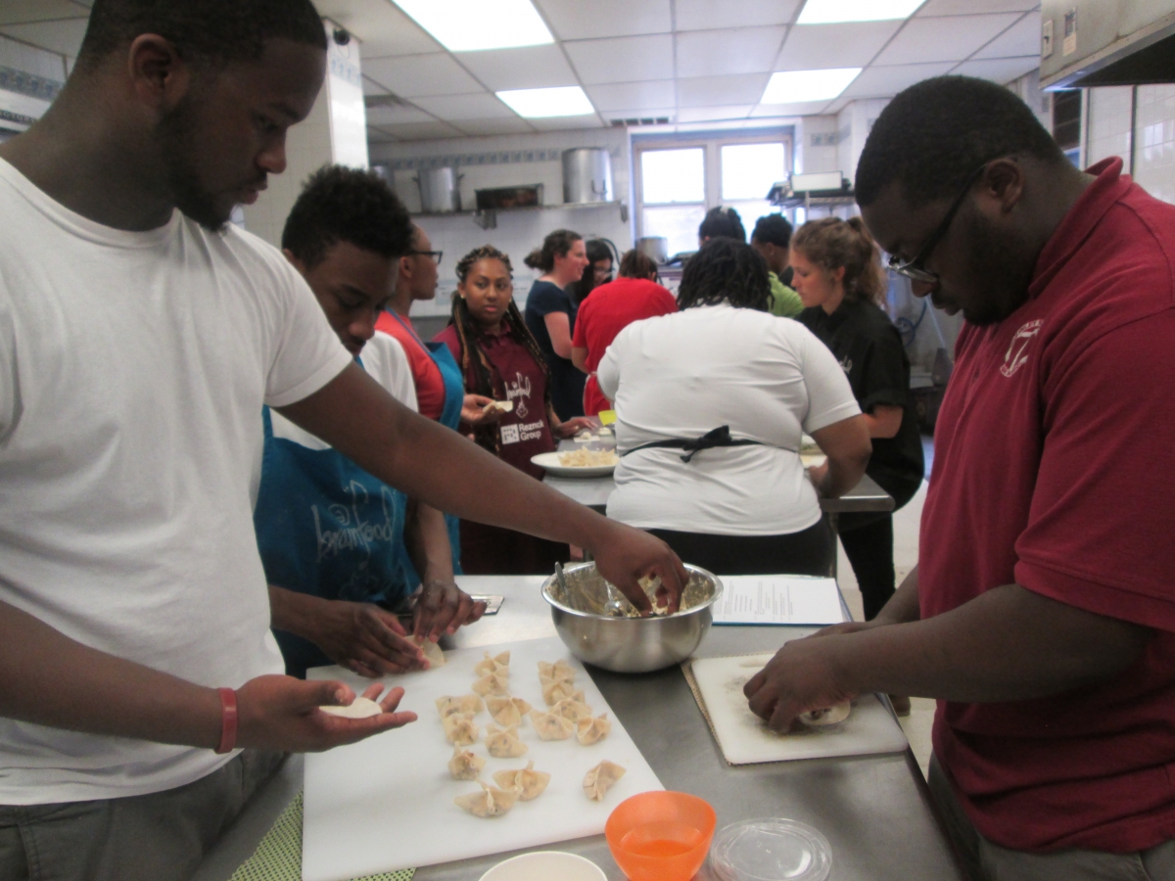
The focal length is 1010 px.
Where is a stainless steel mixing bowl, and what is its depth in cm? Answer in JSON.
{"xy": [628, 630], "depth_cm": 144.4}
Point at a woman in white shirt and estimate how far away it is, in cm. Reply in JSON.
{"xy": [729, 423], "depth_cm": 222.1}
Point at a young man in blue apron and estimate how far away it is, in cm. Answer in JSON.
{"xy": [328, 493], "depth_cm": 164.8}
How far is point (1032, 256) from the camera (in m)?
1.270
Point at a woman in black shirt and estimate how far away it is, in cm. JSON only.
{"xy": [871, 380], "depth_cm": 288.5}
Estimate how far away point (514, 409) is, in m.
3.307
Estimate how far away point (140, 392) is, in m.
1.168
